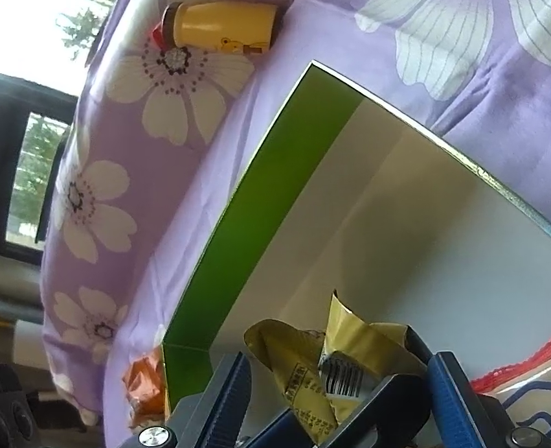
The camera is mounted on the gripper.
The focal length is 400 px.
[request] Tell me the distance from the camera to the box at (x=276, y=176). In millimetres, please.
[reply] Around 205mm.
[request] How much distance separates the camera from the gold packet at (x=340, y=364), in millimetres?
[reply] It's 113mm away.
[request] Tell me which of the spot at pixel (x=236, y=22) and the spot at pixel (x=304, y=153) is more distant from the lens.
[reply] The spot at pixel (x=236, y=22) is more distant.
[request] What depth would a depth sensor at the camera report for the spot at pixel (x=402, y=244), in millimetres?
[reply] About 187mm.
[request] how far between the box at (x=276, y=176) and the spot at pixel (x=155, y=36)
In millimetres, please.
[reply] Looks like 388mm.
